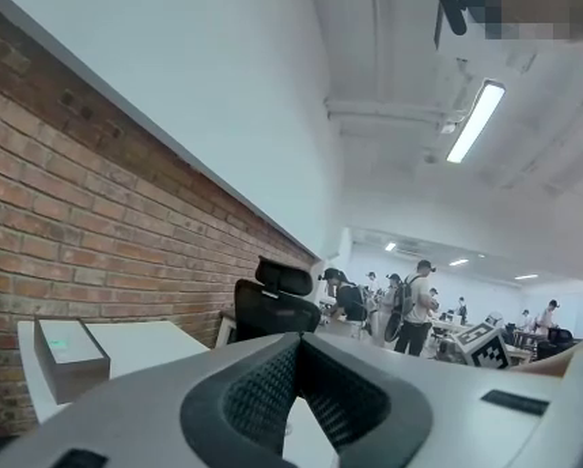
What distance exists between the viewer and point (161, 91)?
1.658 ft

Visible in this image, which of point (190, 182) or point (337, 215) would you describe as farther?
point (337, 215)

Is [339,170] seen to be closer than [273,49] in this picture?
No

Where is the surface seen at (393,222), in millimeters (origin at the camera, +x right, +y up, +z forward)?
(1691, 189, 3184)

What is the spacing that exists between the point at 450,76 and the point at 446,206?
213.6 cm

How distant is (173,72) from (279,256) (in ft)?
5.507

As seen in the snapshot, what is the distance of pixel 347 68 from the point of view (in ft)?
5.727

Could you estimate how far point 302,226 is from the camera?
2021mm

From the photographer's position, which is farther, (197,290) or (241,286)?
(241,286)

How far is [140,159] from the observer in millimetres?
630

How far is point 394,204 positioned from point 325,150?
174.1 centimetres

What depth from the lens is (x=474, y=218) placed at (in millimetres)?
2729

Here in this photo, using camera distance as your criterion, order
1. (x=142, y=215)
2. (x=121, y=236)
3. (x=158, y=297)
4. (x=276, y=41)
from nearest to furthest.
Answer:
1. (x=121, y=236)
2. (x=142, y=215)
3. (x=158, y=297)
4. (x=276, y=41)

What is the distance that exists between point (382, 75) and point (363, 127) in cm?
78.0

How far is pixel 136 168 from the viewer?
0.624 meters

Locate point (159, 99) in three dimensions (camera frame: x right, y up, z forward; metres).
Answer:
(-0.415, 0.416, 0.512)

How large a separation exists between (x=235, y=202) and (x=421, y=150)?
256.0 centimetres

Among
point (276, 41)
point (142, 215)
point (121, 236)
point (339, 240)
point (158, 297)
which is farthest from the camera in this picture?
point (339, 240)

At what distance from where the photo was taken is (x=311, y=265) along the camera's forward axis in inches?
128.08

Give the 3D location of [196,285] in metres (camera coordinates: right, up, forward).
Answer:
(-0.508, -0.273, 1.030)

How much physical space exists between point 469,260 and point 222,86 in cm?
587.8

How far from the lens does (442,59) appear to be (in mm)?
1274

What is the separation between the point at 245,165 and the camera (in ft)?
3.295
